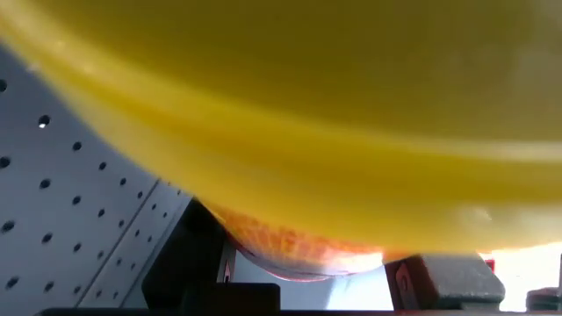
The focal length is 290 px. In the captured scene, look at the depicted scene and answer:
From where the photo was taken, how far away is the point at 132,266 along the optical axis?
9.44 inches

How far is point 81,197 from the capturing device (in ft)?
0.559

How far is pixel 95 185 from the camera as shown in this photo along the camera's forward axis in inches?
6.98

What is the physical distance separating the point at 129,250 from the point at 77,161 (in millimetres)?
99

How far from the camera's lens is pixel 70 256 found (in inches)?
6.97

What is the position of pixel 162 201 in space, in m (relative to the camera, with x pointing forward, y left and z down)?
(0.252, 0.103, 0.035)

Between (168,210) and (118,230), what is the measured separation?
59mm

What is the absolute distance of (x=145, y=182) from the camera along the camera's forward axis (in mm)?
223

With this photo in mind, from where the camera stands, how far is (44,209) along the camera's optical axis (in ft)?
0.495

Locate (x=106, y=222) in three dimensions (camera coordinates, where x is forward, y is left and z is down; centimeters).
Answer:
(19.7, 12.0, 4.2)

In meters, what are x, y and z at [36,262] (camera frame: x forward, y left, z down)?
(0.156, 0.134, 0.055)

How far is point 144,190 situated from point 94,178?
0.168 feet

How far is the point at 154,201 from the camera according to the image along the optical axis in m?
0.240

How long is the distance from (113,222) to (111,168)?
0.044 m

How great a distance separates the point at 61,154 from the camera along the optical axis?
153 millimetres

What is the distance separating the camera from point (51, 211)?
0.155 metres
